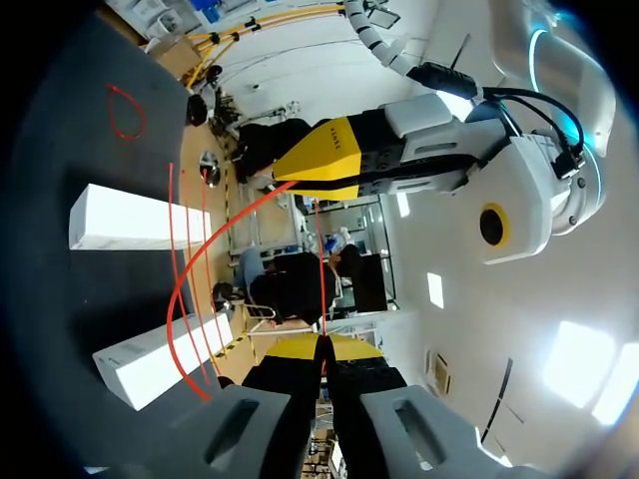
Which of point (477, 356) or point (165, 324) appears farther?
point (477, 356)

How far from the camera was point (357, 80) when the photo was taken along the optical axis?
2285 millimetres

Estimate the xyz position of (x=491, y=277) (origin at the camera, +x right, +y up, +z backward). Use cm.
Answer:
(179.2, -36.4, -172.0)

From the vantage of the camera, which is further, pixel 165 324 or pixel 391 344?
pixel 391 344

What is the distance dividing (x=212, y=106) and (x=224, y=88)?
0.750 meters

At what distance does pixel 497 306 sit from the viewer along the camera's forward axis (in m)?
1.594

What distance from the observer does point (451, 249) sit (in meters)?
2.635

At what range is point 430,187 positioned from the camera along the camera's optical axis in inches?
5.52

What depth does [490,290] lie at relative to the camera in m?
1.739

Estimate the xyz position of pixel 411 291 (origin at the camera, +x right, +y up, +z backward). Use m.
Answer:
(2.103, -1.159, -4.708)

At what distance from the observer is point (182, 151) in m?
1.346

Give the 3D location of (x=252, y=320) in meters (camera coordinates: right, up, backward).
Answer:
(-0.804, -0.848, -2.121)

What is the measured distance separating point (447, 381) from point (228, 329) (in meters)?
4.016

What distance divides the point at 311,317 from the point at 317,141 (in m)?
1.486

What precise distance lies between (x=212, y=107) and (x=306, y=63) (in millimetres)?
1252

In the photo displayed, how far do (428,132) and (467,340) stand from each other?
3219mm

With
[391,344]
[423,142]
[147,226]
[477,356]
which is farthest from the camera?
[391,344]

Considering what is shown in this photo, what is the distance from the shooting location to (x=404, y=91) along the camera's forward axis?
2561mm

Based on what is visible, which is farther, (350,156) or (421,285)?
(421,285)

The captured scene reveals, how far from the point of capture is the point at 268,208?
11.083 ft

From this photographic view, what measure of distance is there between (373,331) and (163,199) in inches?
183.05

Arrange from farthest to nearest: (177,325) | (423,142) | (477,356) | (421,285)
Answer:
(421,285) > (477,356) > (177,325) > (423,142)

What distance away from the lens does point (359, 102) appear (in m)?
2.843
